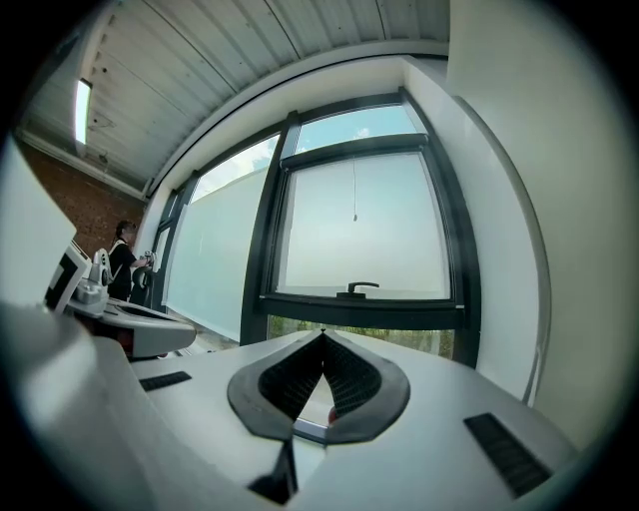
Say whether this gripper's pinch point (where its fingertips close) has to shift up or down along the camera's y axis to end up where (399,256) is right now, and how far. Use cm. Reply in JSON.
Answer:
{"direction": "up", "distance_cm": 5.0}

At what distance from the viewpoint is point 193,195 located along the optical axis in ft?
4.98

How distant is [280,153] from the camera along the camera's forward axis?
847 mm

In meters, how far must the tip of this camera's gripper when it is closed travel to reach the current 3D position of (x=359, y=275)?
0.53

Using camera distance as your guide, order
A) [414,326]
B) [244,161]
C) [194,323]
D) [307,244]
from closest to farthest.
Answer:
[414,326] → [307,244] → [194,323] → [244,161]

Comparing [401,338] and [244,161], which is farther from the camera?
[244,161]

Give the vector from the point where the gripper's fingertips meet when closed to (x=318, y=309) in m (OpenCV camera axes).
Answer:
(-0.011, 0.160, 0.470)

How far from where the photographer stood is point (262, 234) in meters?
0.71

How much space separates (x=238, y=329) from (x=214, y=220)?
36.27 inches

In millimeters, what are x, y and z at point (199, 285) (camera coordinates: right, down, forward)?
(-999, 242, 1009)

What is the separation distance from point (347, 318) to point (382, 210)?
49.7 cm

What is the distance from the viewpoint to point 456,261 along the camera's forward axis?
42.8cm

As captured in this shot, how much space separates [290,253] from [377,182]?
579 millimetres

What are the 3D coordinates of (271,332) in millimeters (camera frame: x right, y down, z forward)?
(-267, 399, 710)

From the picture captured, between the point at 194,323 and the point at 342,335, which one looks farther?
the point at 194,323

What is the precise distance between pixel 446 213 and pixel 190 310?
1.83 m

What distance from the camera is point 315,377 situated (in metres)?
0.10

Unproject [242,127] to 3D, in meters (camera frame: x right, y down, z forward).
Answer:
(-0.793, -1.275, 1.110)

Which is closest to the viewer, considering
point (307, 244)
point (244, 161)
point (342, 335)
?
point (342, 335)

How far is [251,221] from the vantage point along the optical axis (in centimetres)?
90.7

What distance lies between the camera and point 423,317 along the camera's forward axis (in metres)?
0.44

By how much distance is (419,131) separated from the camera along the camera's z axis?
2.047ft

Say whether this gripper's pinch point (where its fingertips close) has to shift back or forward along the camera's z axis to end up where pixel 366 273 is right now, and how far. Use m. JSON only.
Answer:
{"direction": "forward", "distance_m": 0.498}

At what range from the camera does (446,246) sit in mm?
481

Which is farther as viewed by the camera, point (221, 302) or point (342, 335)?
point (221, 302)

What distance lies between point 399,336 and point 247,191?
1.30 m

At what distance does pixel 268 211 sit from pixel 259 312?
51.8 cm
